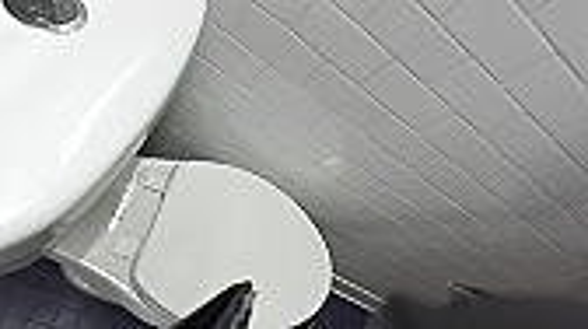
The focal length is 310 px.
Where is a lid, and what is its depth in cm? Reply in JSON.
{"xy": [232, 236], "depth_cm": 70.9}
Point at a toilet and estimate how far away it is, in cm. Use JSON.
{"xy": [190, 229], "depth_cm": 66.5}
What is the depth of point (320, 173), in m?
0.774
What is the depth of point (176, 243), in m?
0.630
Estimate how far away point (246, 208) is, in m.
0.757
